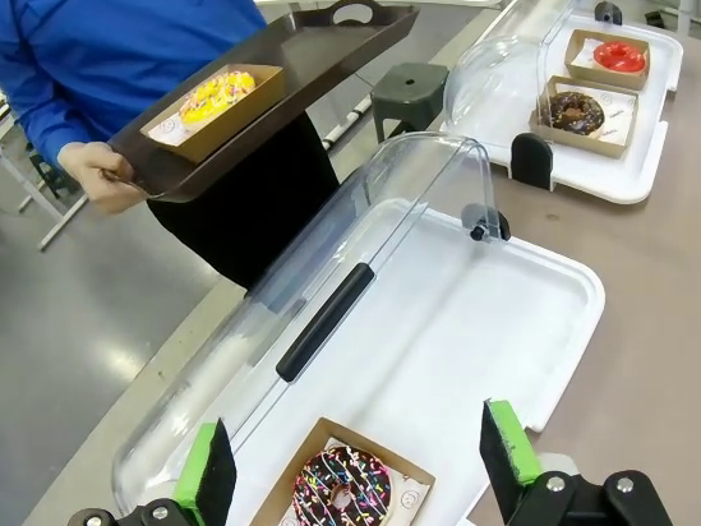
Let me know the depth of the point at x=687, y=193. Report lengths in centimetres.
Approximately 47.8 centimetres.
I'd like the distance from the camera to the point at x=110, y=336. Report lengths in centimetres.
The depth is 195.5 centimetres.
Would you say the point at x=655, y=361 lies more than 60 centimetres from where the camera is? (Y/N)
N.
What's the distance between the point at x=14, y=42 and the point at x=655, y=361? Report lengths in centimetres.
About 86.5 centimetres apart.
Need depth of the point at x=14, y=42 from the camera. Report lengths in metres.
The point at x=14, y=42 sits about 0.460 metres away.
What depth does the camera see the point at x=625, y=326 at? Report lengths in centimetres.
About 41.9 centimetres.
